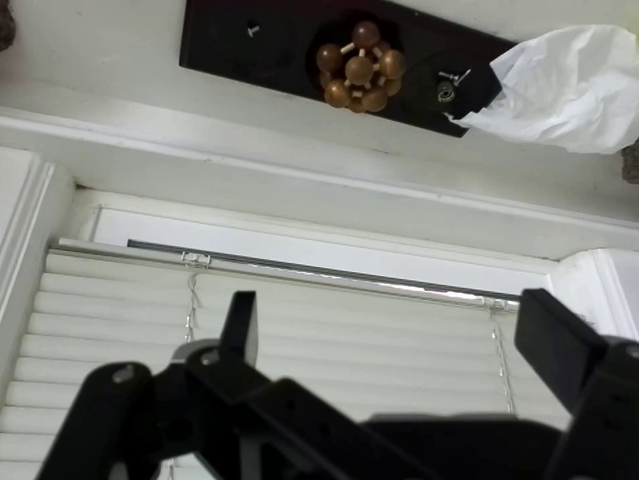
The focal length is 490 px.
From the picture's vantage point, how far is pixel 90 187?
0.482 metres

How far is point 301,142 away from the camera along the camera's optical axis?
0.537 metres

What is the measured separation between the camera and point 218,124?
0.513 metres

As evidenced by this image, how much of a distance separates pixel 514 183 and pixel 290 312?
33.7 centimetres

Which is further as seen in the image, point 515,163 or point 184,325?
point 515,163

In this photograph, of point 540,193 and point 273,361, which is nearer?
point 273,361

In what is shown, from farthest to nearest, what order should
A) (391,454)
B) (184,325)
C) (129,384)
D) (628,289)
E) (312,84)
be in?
1. (628,289)
2. (312,84)
3. (184,325)
4. (129,384)
5. (391,454)

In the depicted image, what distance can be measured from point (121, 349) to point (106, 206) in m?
0.159

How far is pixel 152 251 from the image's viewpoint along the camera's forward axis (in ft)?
1.460

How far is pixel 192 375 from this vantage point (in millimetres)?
108

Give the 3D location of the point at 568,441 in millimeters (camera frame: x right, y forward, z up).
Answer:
(39, 80, -32)

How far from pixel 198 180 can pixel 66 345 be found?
0.623 feet

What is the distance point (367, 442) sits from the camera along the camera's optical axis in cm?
7.9

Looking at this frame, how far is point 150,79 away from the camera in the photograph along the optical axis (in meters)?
0.469

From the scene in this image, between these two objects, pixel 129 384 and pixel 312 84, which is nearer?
pixel 129 384

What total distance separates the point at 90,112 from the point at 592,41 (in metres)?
0.469

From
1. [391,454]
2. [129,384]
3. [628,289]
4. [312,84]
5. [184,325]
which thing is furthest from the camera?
[628,289]

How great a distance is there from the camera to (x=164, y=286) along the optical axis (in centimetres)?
43.3

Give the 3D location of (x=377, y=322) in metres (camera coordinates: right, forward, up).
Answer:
(0.056, 0.483, -0.081)

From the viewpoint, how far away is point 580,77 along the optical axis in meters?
0.466

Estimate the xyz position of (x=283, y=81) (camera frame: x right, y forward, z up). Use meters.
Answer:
(-0.034, 0.462, 0.150)

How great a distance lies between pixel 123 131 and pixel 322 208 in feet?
0.698

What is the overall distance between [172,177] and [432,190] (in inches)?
10.50
